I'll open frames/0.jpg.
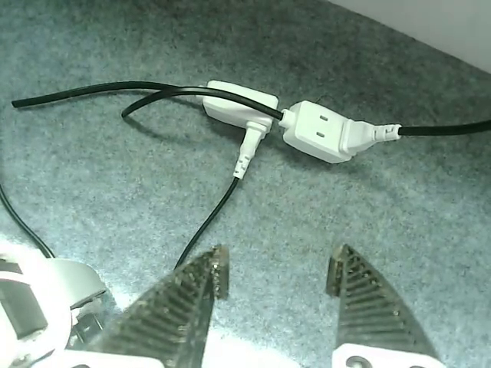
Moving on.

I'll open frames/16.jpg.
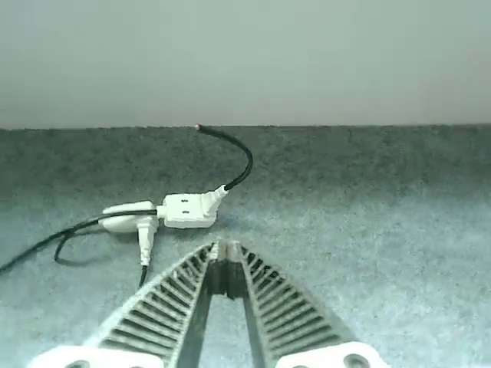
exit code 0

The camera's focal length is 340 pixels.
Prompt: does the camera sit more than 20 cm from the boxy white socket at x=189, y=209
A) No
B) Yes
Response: B

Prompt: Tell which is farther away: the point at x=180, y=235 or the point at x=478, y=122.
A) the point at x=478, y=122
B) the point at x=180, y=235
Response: A

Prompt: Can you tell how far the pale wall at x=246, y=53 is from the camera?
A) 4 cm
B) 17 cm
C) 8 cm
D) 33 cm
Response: D

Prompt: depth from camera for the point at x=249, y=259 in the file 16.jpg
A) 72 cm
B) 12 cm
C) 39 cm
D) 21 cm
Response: B

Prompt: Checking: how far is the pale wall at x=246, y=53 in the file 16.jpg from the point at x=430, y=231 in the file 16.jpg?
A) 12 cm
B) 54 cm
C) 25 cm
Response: C

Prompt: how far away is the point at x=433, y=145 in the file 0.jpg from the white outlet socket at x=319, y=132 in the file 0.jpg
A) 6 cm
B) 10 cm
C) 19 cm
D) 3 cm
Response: B

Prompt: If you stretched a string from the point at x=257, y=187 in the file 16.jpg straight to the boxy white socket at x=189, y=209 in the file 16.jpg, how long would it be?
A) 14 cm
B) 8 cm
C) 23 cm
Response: B

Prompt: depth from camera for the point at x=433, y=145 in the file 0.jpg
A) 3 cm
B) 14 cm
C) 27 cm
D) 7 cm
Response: C

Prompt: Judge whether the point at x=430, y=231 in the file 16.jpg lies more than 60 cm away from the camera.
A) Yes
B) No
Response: B

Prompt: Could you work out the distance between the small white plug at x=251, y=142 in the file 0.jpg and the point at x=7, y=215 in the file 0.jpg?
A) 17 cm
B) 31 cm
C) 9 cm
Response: A

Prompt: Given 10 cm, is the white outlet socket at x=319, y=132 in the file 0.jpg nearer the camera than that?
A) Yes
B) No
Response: B

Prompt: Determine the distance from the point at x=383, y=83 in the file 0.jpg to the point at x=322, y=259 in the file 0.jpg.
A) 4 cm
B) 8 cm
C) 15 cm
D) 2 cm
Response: C

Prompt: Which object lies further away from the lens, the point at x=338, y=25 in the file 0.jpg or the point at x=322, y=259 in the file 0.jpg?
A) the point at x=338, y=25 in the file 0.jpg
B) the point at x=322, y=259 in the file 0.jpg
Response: A

